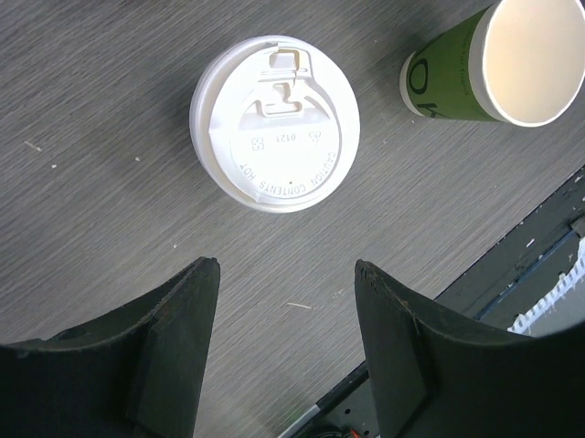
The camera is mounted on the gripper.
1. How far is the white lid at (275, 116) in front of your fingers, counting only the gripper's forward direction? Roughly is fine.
7 cm
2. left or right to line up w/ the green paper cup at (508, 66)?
right
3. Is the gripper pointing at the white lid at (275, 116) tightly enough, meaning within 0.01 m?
no
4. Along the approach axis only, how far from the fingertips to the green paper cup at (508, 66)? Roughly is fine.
13 cm
